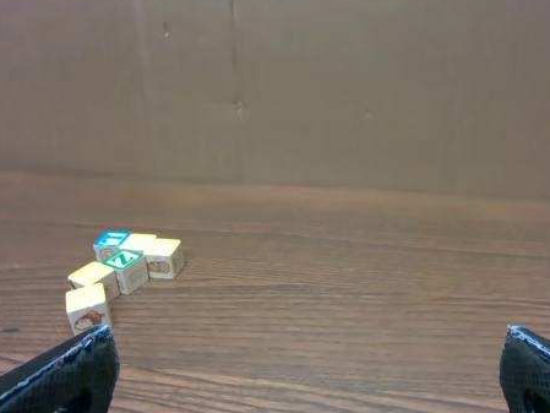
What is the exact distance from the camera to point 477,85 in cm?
52.1

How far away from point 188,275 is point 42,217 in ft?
0.869

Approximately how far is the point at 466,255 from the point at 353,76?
0.932 feet

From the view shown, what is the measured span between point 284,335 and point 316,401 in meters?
0.070

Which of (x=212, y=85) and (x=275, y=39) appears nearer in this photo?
(x=275, y=39)

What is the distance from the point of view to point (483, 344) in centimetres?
32.2

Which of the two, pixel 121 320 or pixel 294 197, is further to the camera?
pixel 294 197

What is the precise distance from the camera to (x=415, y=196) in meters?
0.585

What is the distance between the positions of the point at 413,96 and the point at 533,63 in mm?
159

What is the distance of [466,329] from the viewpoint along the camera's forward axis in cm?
34.0

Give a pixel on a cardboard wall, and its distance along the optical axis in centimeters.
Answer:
(310,82), 56.5 centimeters

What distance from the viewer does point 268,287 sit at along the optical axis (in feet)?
1.330

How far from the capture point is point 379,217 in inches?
20.94

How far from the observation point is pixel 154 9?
1.853 ft

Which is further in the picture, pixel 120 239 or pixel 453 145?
pixel 453 145

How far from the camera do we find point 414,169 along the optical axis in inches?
23.19

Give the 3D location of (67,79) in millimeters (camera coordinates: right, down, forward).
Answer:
(-320, -199, 640)

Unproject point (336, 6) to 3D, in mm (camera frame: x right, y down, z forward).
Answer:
(82, -264, 516)
